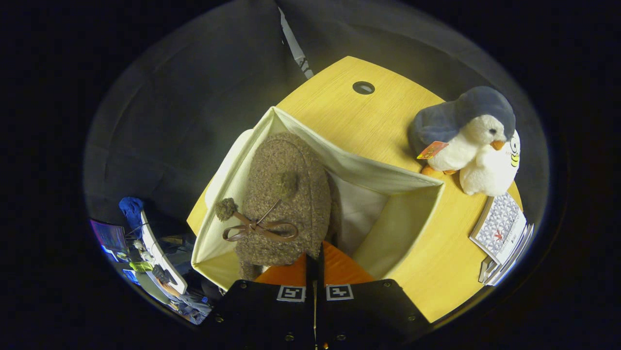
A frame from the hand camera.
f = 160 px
> What's the distance to the wooden worktop near (359, 121) from the camera position?
About 318 mm
> Depth estimate for the leather bow near (259, 228), please.
About 115 mm
> I need to know which is nearer the camera, pixel (351, 188) or the shoe near (286, 204).
The shoe near (286, 204)
> Say which is nearer to the lens: pixel (371, 100) or the open storage box near (412, 214).
The open storage box near (412, 214)
> Let me know the depth of pixel (325, 138).
About 327 mm
